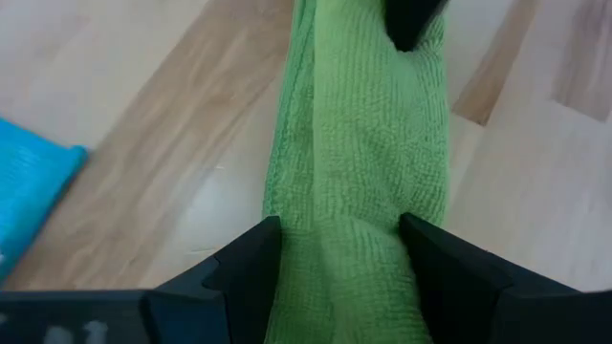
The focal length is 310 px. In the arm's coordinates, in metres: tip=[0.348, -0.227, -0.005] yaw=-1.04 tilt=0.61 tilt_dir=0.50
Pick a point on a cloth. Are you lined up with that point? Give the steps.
Cloth: pixel (39, 163)
Spot straight below the gripper: (337, 228)
Offset right in the image ≈ -0.112 m
Offset up in the image ≈ 0.024 m
Image right, in the arm's axes = (cos(yaw), sin(yaw)) = (cos(-1.04), sin(-1.04)) = (0.506, -0.862)
Image up, in the arm's axes = (-sin(yaw), cos(yaw)) = (0.862, 0.506)
Move = offset right × image right + offset up × image up = -0.112 × (0.506, -0.862) + 0.024 × (0.862, 0.506) = (-0.036, 0.109) m
Target = tip + move = (0.348, -0.227) + (-0.036, 0.109) = (0.312, -0.118) m
Length of the move = √((-0.036)² + 0.109²) = 0.115 m
Lined up (within 0.02 m)? 0.115 ≥ 0.02, so no
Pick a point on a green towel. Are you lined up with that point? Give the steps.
Green towel: pixel (358, 172)
Spot straight below the gripper: (337, 228)
Offset right in the image ≈ 0.006 m
Offset up in the image ≈ 0.016 m
Image right, in the arm's axes = (cos(yaw), sin(yaw)) = (cos(-1.04), sin(-1.04)) = (0.506, -0.862)
Image up, in the arm's axes = (-sin(yaw), cos(yaw)) = (0.862, 0.506)
Move = offset right × image right + offset up × image up = 0.006 × (0.506, -0.862) + 0.016 × (0.862, 0.506) = (0.017, 0.003) m
Target = tip + move = (0.348, -0.227) + (0.017, 0.003) = (0.365, -0.224) m
Length of the move = √(0.017² + 0.003²) = 0.017 m
Lined up (within 0.02 m)? 0.017 < 0.02, so yes
